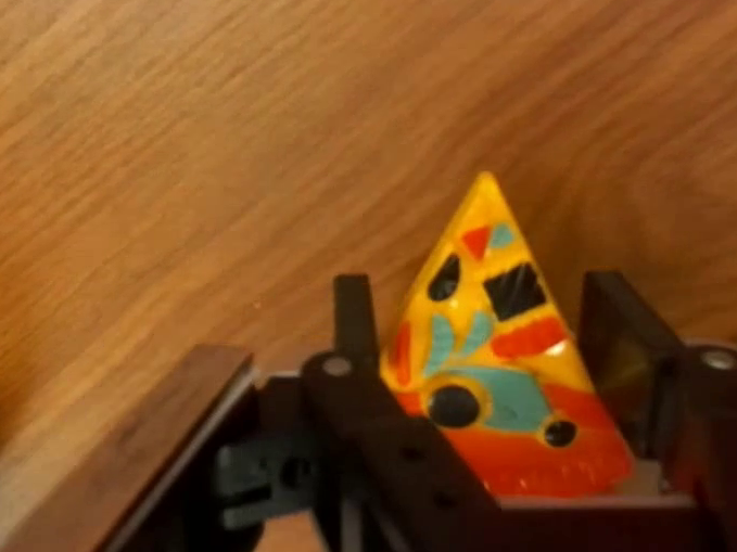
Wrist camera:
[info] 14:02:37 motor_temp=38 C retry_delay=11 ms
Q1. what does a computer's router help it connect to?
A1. a network or the internet

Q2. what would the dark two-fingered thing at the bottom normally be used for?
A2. gripping and picking things up

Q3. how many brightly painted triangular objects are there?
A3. there is one.

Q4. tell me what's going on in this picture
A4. a dark gripper is around a colorful, glossy triangular object on a wood-grain surface.

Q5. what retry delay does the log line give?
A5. 11 ms

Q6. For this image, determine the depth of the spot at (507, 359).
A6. 158 mm

